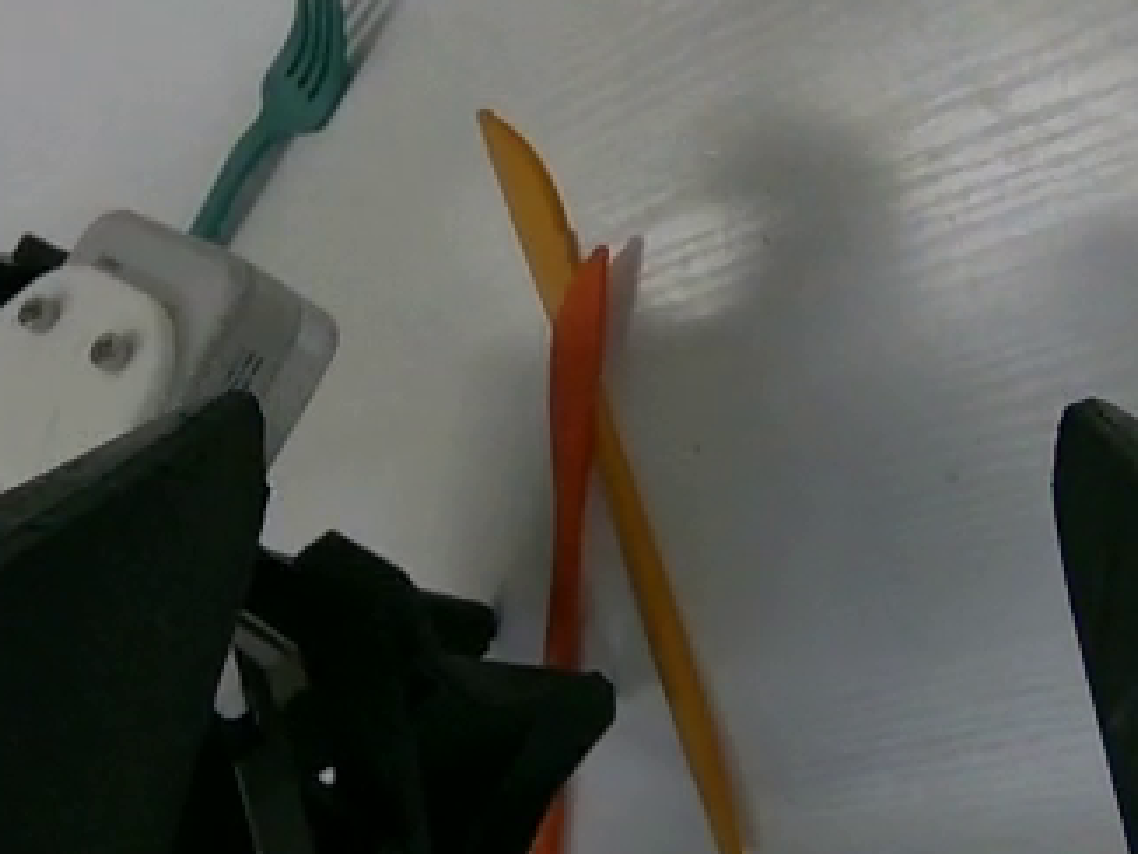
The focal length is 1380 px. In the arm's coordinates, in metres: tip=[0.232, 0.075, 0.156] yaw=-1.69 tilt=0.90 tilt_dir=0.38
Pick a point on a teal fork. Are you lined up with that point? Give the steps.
Teal fork: at (337, 26)
Going straight down, the gripper lands at: (1061, 282)
Gap right in the image ≈ -0.186 m
Gap up in the image ≈ 0.054 m
Image right, in the arm's axes = (cos(yaw), sin(yaw)) = (cos(-1.69), sin(-1.69)) = (-0.119, -0.993)
Image up, in the arm's axes = (-sin(yaw), cos(yaw)) = (0.993, -0.119)
Move = gap right · image right + gap up · image up = -0.186 · (-0.119, -0.993) + 0.054 · (0.993, -0.119) = (0.076, 0.178) m
Goal = tip + move = (0.232, 0.075) + (0.076, 0.178) = (0.308, 0.253) m
Length of the move = √(0.076² + 0.178²) = 0.194 m
Lined up (within 0.02 m)? 0.194 ≥ 0.02, so no
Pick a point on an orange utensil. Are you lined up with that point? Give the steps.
Orange utensil: at (579, 330)
Going straight down, the gripper lands at: (1061, 282)
Gap right in the image ≈ -0.112 m
Gap up in the image ≈ -0.018 m
Image right, in the arm's axes = (cos(yaw), sin(yaw)) = (cos(-1.69), sin(-1.69)) = (-0.119, -0.993)
Image up, in the arm's axes = (-sin(yaw), cos(yaw)) = (0.993, -0.119)
Move = gap right · image right + gap up · image up = -0.112 · (-0.119, -0.993) + (-0.018) · (0.993, -0.119) = (-0.005, 0.113) m
Goal = tip + move = (0.232, 0.075) + (-0.005, 0.113) = (0.227, 0.188) m
Length of the move = √((-0.005)² + 0.113²) = 0.113 m
Lined up (within 0.02 m)? 0.113 ≥ 0.02, so no
